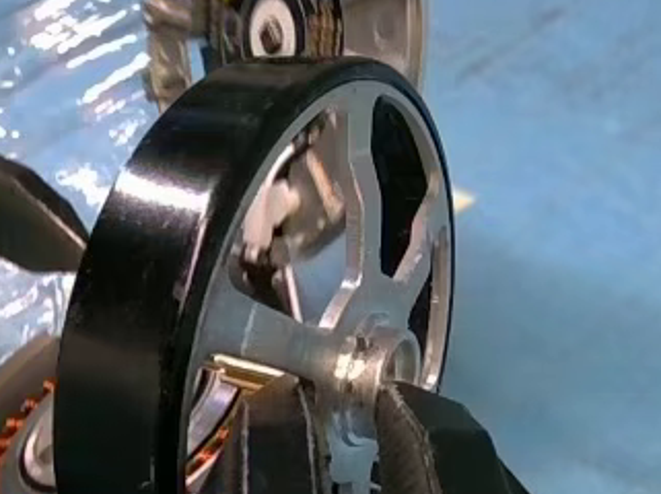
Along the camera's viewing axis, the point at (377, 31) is 0.16 m out.
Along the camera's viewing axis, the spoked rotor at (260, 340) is 0.11 m out.
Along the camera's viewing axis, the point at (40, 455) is 0.16 m out.
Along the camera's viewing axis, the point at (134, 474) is 0.08 m out.
